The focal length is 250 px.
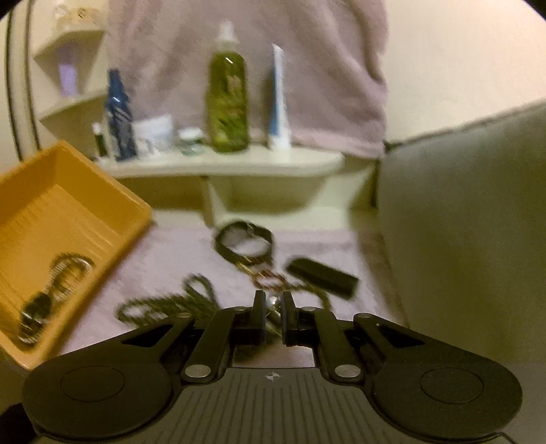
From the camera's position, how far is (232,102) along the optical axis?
0.29m

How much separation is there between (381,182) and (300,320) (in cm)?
28.2

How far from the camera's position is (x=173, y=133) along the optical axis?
340mm

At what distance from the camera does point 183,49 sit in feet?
0.93

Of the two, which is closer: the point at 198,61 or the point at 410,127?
the point at 198,61

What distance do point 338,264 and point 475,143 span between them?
19.3 cm

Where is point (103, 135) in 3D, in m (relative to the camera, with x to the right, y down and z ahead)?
(-0.289, -0.171, 0.351)

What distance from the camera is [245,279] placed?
267 mm

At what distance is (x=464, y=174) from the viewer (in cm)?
15.3

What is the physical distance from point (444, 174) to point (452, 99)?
255 millimetres

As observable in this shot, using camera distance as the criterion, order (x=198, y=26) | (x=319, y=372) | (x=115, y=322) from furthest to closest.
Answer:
(x=198, y=26) → (x=115, y=322) → (x=319, y=372)

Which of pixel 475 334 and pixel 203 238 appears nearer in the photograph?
pixel 475 334

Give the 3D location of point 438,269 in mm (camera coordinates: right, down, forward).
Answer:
(134, 29, 171)

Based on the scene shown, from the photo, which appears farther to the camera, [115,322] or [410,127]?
[410,127]

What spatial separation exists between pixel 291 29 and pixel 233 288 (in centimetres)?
32.8

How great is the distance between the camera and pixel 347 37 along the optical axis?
248 mm

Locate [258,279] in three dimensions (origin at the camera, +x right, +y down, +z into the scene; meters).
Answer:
(-0.013, 0.048, 0.267)

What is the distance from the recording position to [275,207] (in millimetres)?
405

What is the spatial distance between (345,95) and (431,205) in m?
0.20

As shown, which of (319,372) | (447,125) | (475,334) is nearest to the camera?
(319,372)

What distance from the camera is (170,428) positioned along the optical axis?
36mm

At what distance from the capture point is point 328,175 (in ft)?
1.24

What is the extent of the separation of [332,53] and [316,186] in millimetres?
205
